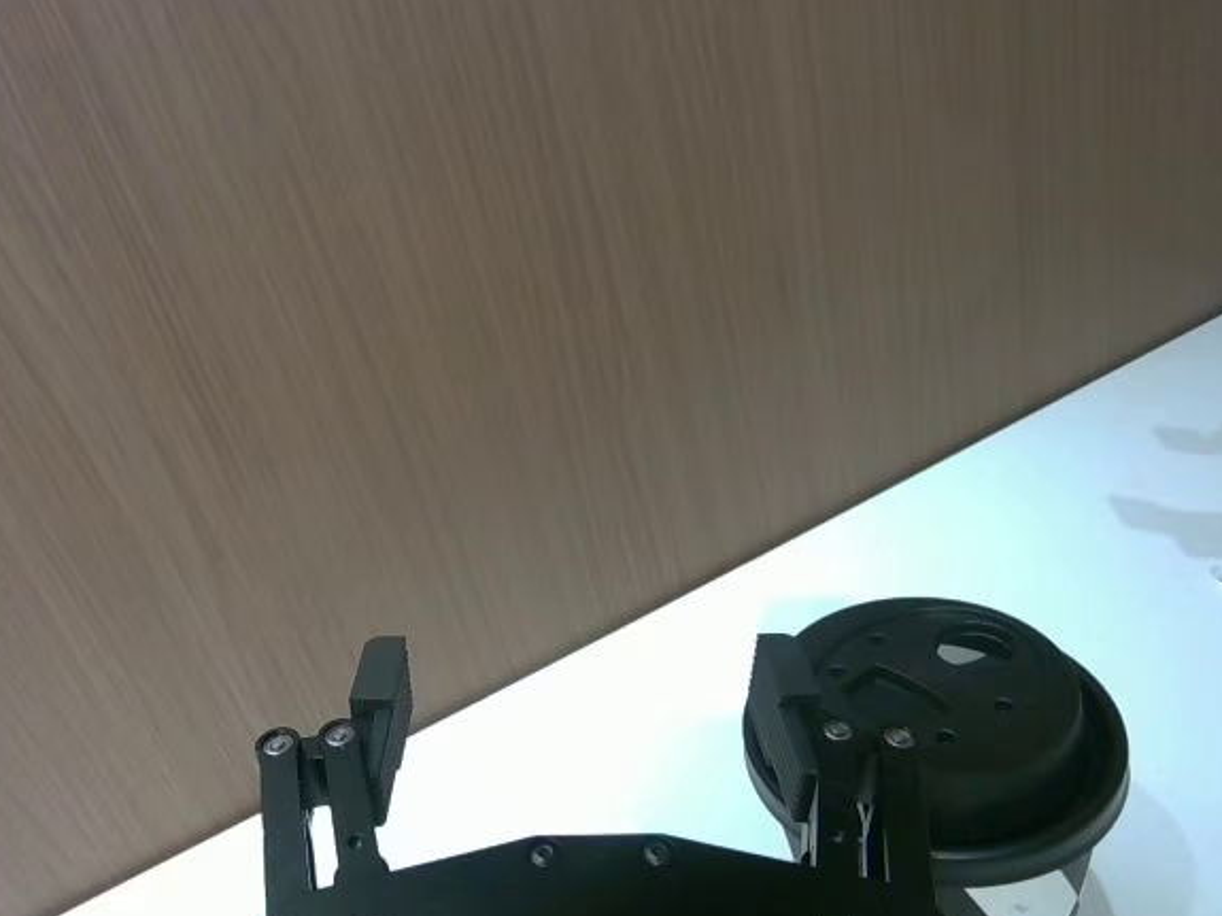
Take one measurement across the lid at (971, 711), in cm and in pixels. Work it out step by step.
Real size ≈ 7.6 cm
Opposite edges: (897, 599), (1070, 859)
Size in the image = √((1070 − 897)² + (859 − 599)²) = 312 px
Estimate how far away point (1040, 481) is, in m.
0.466
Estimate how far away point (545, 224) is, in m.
0.367
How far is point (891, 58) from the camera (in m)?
0.419
